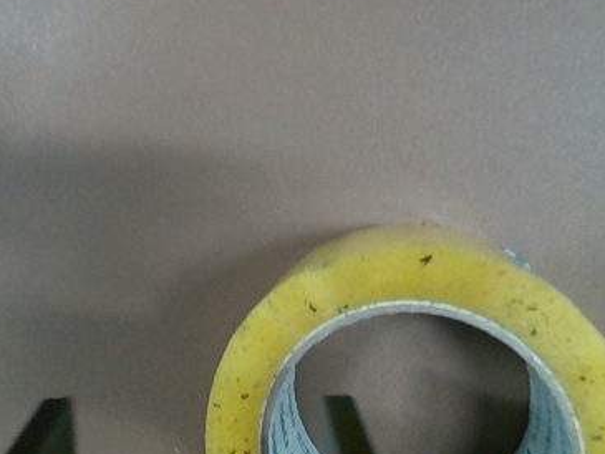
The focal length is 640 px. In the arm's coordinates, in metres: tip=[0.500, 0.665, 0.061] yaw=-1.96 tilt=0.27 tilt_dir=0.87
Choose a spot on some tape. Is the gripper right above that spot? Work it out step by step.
Tape: at (435, 284)
Going straight down, the gripper lands at: (212, 404)
Error right in the picture ≈ 0.059 m
Error up in the picture ≈ 0.035 m
Picture right, in the arm's axes = (cos(yaw), sin(yaw)) = (cos(-1.96), sin(-1.96)) = (-0.379, -0.925)
Picture up, in the arm's axes = (-sin(yaw), cos(yaw)) = (0.925, -0.379)
Move = error right × picture right + error up × picture up = 0.059 × (-0.379, -0.925) + 0.035 × (0.925, -0.379) = (0.010, -0.068) m
Goal = tip + move = (0.500, 0.665) + (0.010, -0.068) = (0.510, 0.597) m
Length of the move = √(0.010² + (-0.068)²) = 0.069 m
Lined up (within 0.02 m)? 0.069 ≥ 0.02, so no
